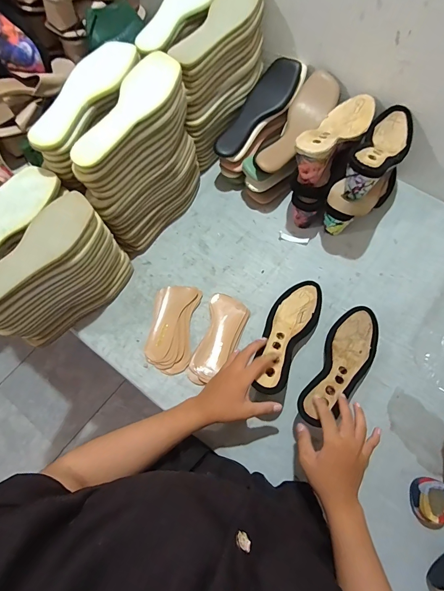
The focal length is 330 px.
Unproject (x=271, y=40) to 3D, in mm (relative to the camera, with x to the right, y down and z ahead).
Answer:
(100, -510, 726)

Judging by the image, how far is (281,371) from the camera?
520mm

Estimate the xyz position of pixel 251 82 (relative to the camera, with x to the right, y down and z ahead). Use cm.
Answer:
(6.3, -44.4, 74.6)

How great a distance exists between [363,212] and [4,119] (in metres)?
0.778

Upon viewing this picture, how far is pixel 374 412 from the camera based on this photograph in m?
0.555

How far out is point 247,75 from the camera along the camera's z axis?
2.375 feet

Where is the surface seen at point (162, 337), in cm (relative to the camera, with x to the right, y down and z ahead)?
(-11.4, 8.2, 63.3)

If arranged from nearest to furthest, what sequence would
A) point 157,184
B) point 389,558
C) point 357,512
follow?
point 357,512 < point 389,558 < point 157,184

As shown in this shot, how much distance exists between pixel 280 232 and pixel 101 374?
101.3cm

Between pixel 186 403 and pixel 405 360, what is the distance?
39.8 cm

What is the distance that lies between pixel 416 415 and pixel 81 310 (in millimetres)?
637

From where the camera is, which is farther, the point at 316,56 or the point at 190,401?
the point at 316,56

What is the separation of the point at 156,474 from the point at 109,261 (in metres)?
0.421

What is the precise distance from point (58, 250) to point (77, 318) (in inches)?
7.16

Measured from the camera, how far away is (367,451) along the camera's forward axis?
458 millimetres

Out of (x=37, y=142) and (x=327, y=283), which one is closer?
(x=37, y=142)

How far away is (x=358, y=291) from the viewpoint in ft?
2.164

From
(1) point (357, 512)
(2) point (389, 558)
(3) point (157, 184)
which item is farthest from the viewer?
(3) point (157, 184)

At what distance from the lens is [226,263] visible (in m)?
0.709

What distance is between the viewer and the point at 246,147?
72.2 centimetres

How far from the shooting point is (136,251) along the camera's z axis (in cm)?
71.7

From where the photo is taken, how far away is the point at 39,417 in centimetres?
133.0
